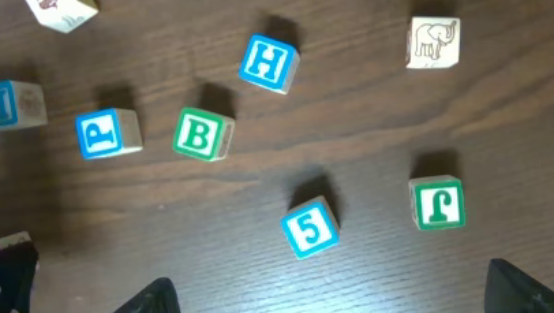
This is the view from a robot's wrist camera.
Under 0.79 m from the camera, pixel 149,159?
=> yes
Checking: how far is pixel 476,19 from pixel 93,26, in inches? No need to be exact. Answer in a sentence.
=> Going straight from pixel 476,19 to pixel 93,26 covers 11 in.
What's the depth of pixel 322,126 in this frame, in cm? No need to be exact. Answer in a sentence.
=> Along the camera's viewing axis, pixel 322,126 is 32 cm out.
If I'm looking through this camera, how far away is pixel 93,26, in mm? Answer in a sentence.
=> The range from the camera to pixel 93,26 is 342 mm.
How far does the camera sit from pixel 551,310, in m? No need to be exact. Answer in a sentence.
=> Looking through the camera, pixel 551,310 is about 0.07 m away.
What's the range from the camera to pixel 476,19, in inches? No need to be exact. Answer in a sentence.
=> From the viewpoint of this photo, pixel 476,19 is 12 in away.
